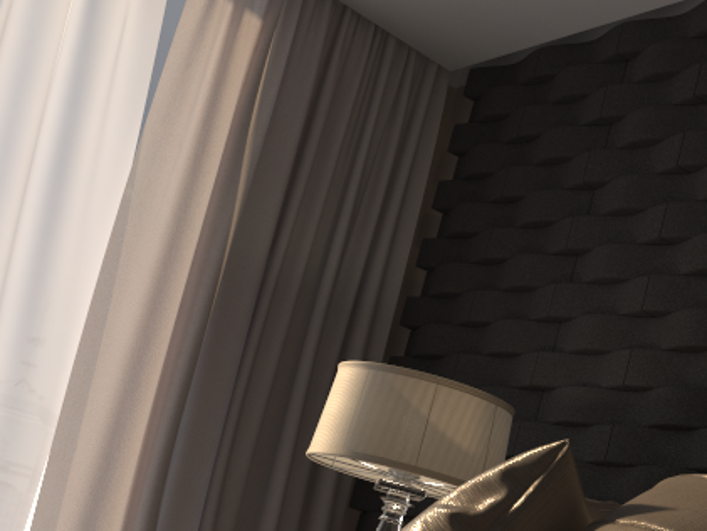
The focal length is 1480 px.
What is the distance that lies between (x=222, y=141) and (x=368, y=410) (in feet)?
4.52

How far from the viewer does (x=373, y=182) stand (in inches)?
191

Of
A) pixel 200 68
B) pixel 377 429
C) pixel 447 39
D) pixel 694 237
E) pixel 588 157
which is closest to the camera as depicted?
pixel 377 429

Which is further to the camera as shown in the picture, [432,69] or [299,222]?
[432,69]

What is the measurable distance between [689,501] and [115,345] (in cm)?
258

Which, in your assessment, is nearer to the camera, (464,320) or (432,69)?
(464,320)

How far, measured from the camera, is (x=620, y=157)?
4.06 meters

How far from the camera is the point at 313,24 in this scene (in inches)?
186

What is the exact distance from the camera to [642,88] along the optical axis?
13.4ft

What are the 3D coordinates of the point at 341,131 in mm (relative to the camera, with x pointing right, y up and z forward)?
(-29, 417, 4748)

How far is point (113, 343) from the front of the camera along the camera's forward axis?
4.27 meters

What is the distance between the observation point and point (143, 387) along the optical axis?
4.26 meters

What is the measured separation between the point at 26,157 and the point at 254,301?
2.54ft

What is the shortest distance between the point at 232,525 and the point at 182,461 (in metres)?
0.25

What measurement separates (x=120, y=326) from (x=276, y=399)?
1.92 ft

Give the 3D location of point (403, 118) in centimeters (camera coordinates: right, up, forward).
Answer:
(17, 48, 490)

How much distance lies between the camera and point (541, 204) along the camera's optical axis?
168 inches

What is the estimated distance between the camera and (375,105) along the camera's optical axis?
4.82 meters

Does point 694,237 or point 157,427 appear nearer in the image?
point 694,237

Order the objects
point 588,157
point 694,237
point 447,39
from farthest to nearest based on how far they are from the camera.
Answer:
point 447,39 → point 588,157 → point 694,237

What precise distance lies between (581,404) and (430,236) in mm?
1302

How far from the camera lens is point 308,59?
4.68 meters

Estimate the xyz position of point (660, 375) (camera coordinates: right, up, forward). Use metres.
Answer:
(0.75, -0.27, 3.57)
